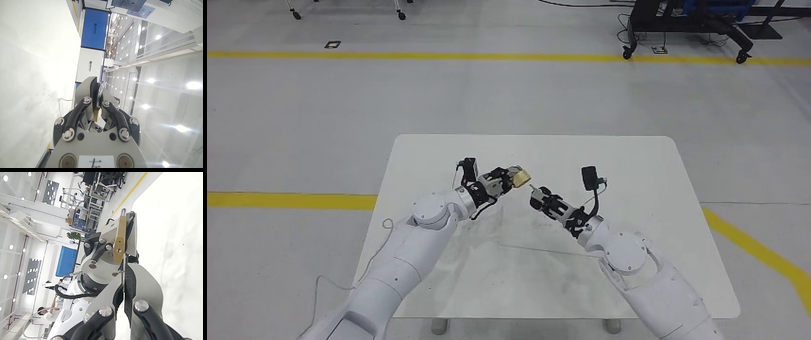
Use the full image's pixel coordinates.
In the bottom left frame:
range to the key at pixel (123, 275) (mm): 132
the point at (113, 176) z-depth (mm): 4544
the point at (174, 310)/the point at (197, 298) closer to camera: point at (197, 298)
depth gap the point at (141, 243) vs the point at (98, 290) (mm): 250
line length the key at pixel (123, 275) to the point at (46, 247) (mm): 7294
estimated depth of the point at (37, 261) (mm): 6765
depth to the point at (46, 247) (mm): 6930
measured distance the point at (174, 310) to the point at (98, 290) (mm): 170
